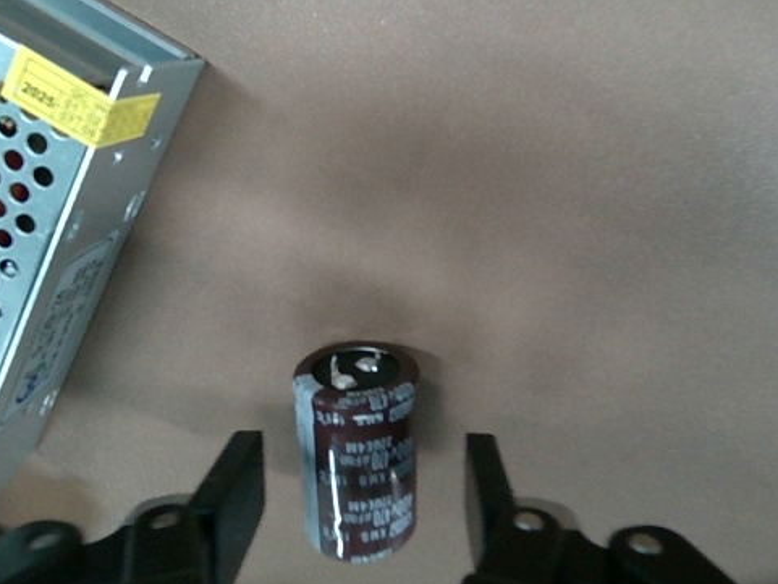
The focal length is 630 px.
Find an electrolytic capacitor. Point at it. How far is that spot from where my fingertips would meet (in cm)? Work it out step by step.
Where the fingertips would meet: pixel (362, 486), depth: about 16.4 cm
Electrolytic capacitor: pixel (359, 452), depth: about 14.2 cm
Forward = object depth - fingertip depth = 14.2 - 16.4 = -2.2 cm
Right of the fingertips: about 0.1 cm
Down from the fingertips: about -1.6 cm
Distance = sqrt(forward^2 + right^2 + down^2) = sqrt((-2.2)^2 + 0.1^2 + (-1.6)^2) = 2.7 cm
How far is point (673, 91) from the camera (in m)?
0.139
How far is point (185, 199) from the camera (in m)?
0.155
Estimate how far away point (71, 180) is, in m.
0.115
